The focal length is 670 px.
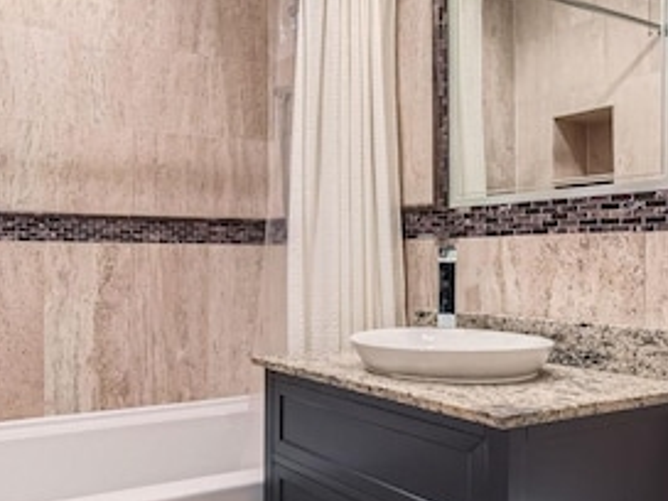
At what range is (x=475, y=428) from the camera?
3.91 ft

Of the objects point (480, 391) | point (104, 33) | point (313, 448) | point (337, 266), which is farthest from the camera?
point (104, 33)

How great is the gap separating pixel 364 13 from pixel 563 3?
583 mm

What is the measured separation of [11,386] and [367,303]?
4.09 ft

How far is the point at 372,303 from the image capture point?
204cm

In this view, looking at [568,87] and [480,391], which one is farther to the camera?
[568,87]

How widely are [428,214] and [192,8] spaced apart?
1.28 m

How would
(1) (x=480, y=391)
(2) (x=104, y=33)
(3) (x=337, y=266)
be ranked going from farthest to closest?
(2) (x=104, y=33), (3) (x=337, y=266), (1) (x=480, y=391)

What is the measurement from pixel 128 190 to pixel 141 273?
0.32 m

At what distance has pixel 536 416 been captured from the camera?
1.17 m

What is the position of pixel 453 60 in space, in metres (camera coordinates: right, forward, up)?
(0.33, 2.04, 0.56)

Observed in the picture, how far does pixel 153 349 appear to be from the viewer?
2.48 metres

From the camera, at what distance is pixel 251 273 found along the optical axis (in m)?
2.72

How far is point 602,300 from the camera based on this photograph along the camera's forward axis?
1.67m

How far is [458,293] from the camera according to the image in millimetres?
2007

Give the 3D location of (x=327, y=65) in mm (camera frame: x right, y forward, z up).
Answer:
(-31, 2027, 557)

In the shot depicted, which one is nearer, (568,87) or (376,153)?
(568,87)

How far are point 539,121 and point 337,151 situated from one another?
1.81 feet

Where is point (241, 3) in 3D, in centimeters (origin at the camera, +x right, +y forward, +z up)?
(-39, 272, 101)

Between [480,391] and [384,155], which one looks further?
[384,155]

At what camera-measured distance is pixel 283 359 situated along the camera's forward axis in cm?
166

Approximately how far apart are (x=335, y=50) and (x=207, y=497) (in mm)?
1322

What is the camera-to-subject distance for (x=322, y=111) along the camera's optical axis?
203 cm
